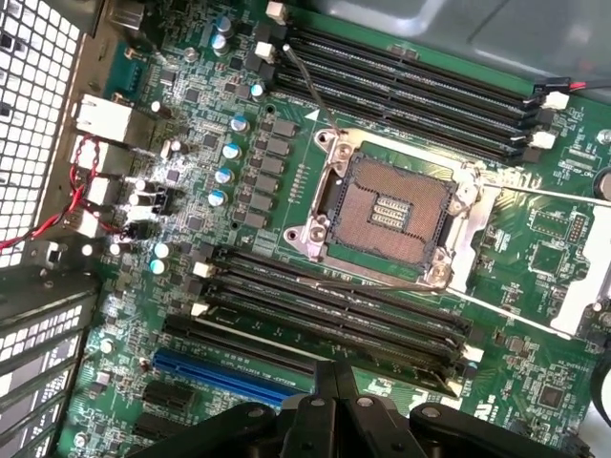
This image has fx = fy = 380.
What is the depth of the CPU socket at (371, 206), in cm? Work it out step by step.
True size: about 8.6 cm
Edges: (316, 191), (473, 235)
Size in pixels = sqrt((473 - 316)^2 + (235 - 191)^2) = 163 px
Distance from the camera = focal length * true size / size in pixels = 380 * 8.6 / 163 = 20.0 cm
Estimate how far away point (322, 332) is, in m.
0.208
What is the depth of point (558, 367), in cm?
21.1
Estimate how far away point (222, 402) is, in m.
0.216
